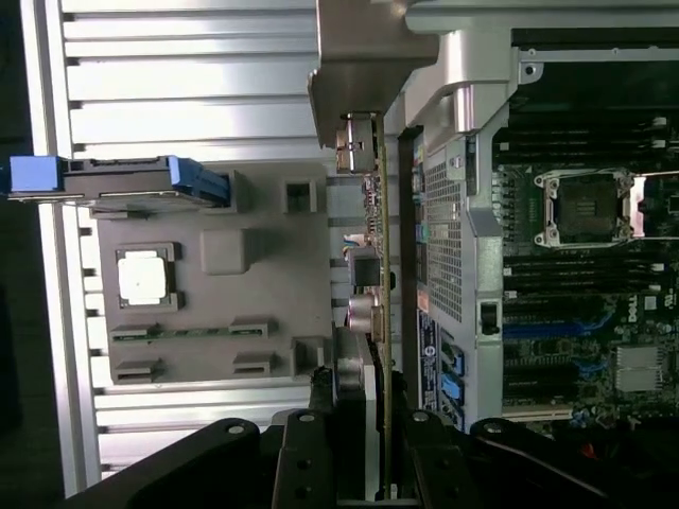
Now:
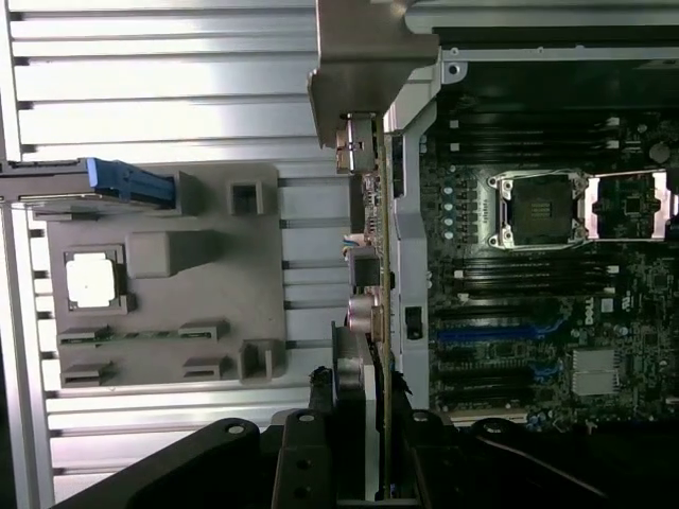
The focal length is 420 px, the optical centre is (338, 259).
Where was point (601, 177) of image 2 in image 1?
[647, 176]
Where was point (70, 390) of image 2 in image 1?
[118, 387]
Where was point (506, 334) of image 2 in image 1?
[551, 331]
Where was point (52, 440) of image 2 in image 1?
[100, 436]
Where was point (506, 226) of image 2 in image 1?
[552, 224]
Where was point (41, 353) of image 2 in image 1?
[90, 350]
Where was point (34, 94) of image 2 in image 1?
[84, 94]
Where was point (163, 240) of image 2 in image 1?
[239, 237]
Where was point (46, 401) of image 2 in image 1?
[94, 398]
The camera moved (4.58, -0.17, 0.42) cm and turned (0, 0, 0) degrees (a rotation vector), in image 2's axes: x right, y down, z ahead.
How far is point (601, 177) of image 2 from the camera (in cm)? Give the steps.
In image 1: (647, 176)
Lens distortion: small
Corrected for the turn = (647, 176) rotated by (0, 0, 0) degrees = (647, 176)
Parallax in x = 647 - 601 = 46 px
Pixels from centre = 647 - 338 = 309 px
Depth = (focal length · move right - pixels from centre · move ahead) / parallax = (420 · 4.58 - 309 · 0.42) / 46 = (1923.6 - 129.78) / 46 = 1793.82 / 46 = 39.0 cm
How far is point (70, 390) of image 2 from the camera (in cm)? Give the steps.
In image 1: (118, 387)
Lens distortion: small
Corrected for the turn = (118, 387) rotated by (0, 0, 0) degrees = (118, 387)
Parallax in x = 118 - 70 = 48 px
Pixels from centre = 118 - 338 = -220 px
Depth = (focal length · move right - pixels from centre · move ahead) / parallax = (420 · 4.58 - (-220) · 0.42) / 48 = (1923.6 - (-92.4)) / 48 = 2016 / 48 = 42.0 cm
